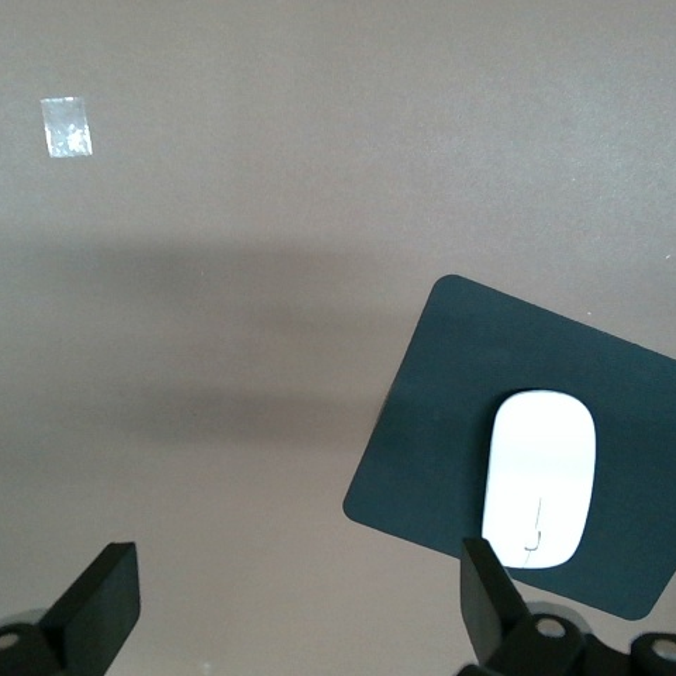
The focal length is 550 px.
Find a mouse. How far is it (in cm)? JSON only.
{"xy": [540, 479], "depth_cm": 27.6}
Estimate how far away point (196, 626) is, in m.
0.333
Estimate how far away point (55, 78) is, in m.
0.254
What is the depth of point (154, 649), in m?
0.339
